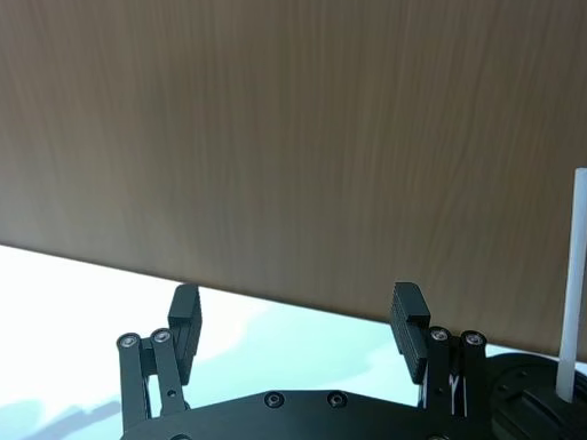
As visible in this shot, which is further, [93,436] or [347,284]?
[347,284]

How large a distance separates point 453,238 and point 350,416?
28.0 cm

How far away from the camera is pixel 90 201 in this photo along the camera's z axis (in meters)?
0.47

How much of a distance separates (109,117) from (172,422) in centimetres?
36.5

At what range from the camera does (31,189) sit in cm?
48.9

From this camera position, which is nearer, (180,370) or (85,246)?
(180,370)

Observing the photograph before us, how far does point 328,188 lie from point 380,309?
0.13 meters

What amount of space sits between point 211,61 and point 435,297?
10.79 inches

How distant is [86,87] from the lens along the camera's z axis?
0.41 metres

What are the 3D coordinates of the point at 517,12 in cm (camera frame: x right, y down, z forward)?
(13.9, -12.9, 29.1)

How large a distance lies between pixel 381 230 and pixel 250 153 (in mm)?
130

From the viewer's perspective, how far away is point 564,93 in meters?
0.30

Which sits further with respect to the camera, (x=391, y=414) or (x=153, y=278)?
(x=153, y=278)

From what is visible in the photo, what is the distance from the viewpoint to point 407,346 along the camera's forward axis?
163 mm

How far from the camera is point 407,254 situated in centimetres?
38.6

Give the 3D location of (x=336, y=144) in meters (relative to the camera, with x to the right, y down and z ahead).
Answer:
(0.034, -0.060, 0.363)

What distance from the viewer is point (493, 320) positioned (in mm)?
388

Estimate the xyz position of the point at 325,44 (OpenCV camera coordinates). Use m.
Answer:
(0.023, -0.128, 0.332)

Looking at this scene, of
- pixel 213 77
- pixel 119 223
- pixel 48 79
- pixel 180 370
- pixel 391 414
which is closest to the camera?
pixel 391 414

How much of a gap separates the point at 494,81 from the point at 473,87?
0.044 ft

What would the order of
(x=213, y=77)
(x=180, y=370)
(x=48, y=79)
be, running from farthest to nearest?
(x=48, y=79)
(x=213, y=77)
(x=180, y=370)

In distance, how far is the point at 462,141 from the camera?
1.097ft

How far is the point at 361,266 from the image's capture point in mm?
405
